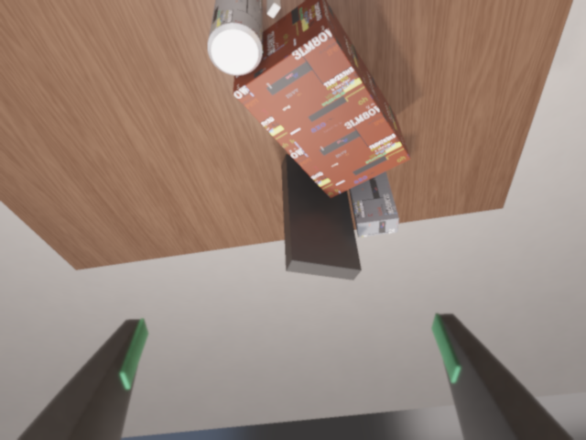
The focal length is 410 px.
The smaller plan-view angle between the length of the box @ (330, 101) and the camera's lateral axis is 55°.
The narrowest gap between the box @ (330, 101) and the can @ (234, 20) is 2.3 cm.
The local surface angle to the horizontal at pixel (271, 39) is 90°.
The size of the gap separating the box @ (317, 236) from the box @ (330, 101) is 1.4 cm.
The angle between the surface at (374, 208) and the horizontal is 90°.
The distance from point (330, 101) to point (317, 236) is 19.0 cm.
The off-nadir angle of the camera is 50°.
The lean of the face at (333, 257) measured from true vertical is 0°.
